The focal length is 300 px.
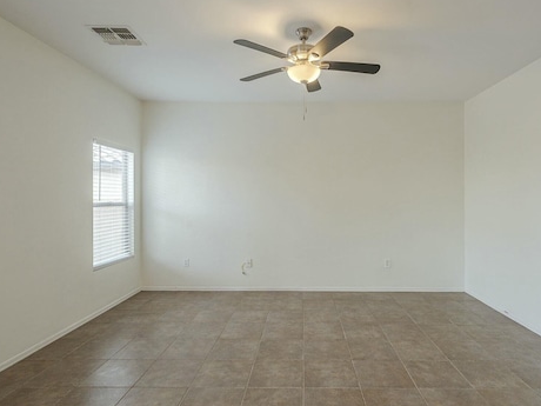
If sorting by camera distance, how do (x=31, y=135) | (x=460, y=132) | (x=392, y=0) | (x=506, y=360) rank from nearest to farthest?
(x=392, y=0), (x=506, y=360), (x=31, y=135), (x=460, y=132)

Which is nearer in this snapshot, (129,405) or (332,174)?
(129,405)

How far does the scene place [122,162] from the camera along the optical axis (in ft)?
14.6

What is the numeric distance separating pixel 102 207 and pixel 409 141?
4.25 meters

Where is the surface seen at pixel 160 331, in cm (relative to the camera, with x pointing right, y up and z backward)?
(-112, -134, -339)

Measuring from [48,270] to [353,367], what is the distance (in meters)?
2.93

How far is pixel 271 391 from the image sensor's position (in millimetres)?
2248

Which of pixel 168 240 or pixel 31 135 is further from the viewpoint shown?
pixel 168 240

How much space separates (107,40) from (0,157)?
1.31 metres

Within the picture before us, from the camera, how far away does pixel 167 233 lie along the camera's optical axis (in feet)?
15.7

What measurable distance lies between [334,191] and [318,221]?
0.52m

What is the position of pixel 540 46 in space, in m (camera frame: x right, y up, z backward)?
(2.50, 1.45, -2.50)

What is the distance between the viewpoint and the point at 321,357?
105 inches

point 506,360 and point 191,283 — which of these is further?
point 191,283

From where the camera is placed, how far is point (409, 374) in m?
2.33

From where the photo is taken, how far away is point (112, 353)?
2.95 meters

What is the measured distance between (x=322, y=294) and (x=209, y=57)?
335cm

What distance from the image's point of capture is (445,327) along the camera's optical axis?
3.14m

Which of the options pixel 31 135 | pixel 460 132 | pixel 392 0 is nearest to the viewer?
pixel 392 0

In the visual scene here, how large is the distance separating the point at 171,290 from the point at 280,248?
1731 mm

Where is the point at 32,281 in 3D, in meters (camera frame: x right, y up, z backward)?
(-2.07, -0.69, -2.99)

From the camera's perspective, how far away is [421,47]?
104 inches

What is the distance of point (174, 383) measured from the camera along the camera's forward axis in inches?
96.2
